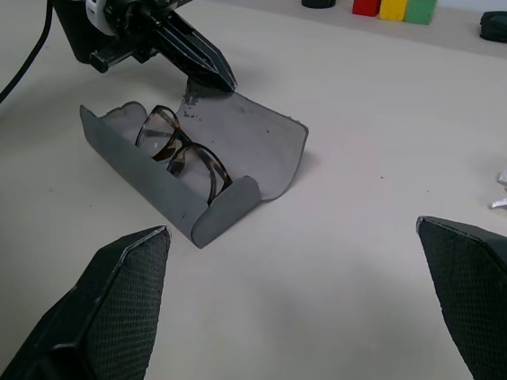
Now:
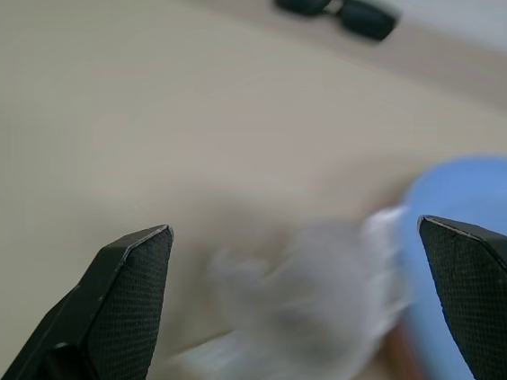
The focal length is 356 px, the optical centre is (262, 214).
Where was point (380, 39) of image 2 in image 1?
out of view
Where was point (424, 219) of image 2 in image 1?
on the gripper
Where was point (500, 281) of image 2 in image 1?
on the gripper
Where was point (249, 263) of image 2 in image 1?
[504, 179]
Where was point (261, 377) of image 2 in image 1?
out of view
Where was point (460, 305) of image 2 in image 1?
on the gripper
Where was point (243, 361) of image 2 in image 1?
out of view
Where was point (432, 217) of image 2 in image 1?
on the gripper
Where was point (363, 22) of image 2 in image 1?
out of view
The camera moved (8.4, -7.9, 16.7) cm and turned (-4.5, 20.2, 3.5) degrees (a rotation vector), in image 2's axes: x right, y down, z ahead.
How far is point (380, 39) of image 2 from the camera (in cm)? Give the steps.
Match in image 1: out of view, so can't triangulate
Depth ≈ 38.7 cm
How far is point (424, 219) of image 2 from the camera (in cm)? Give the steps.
Match in image 1: it moves with the camera, so can't triangulate
Depth ≈ 9.9 cm
